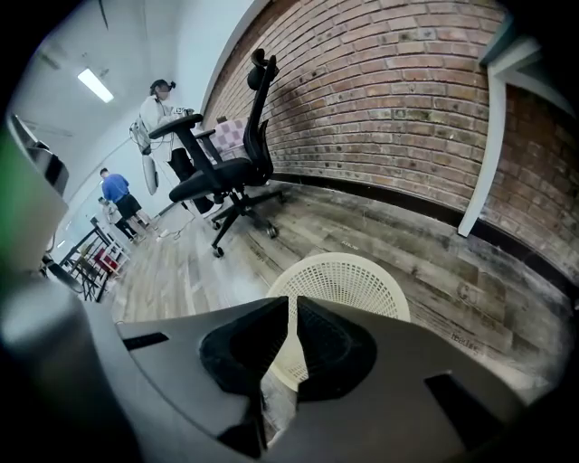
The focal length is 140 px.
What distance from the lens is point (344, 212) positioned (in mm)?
771

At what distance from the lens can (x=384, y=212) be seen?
669 millimetres

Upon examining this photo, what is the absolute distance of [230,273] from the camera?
0.696 metres

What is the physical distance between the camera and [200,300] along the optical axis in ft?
1.998

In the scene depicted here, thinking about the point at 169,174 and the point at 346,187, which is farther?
the point at 169,174

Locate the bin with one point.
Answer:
(348, 280)

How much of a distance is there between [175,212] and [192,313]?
99.64 inches

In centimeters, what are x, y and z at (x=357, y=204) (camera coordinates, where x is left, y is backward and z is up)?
(-40.5, -78.5, 15.6)

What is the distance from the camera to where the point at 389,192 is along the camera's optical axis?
663mm

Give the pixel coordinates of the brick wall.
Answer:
(381,99)

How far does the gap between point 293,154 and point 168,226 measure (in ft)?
7.184

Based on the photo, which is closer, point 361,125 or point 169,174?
point 361,125

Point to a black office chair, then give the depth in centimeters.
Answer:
[226, 172], 59.3 centimeters

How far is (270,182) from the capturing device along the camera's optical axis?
5.114 feet

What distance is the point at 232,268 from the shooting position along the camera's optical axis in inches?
28.38

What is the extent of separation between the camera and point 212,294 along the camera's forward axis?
24.56 inches

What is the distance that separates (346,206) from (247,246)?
66.0 centimetres

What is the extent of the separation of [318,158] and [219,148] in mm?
872

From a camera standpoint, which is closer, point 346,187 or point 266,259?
point 266,259

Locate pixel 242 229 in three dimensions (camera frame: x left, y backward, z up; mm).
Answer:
(362, -979, 7)
